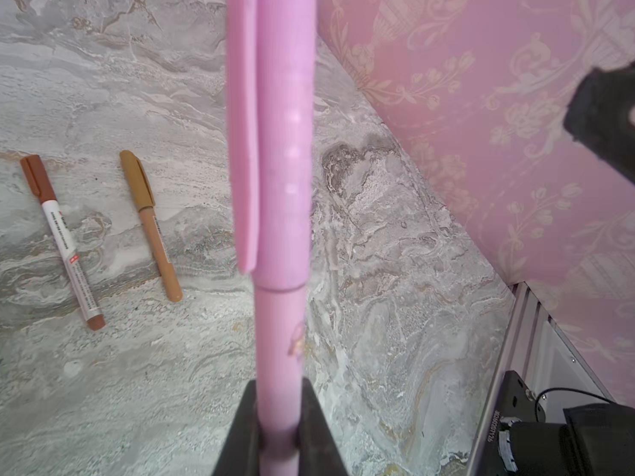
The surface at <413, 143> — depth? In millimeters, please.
It's roughly 616 millimeters from the lens.

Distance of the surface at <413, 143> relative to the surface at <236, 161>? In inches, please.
My estimate is 25 inches.

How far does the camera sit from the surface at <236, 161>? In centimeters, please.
Looks like 5 centimeters.

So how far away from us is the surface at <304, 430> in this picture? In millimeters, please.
Roughly 72 millimeters from the viewpoint.

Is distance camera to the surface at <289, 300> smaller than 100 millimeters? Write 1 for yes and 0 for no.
1

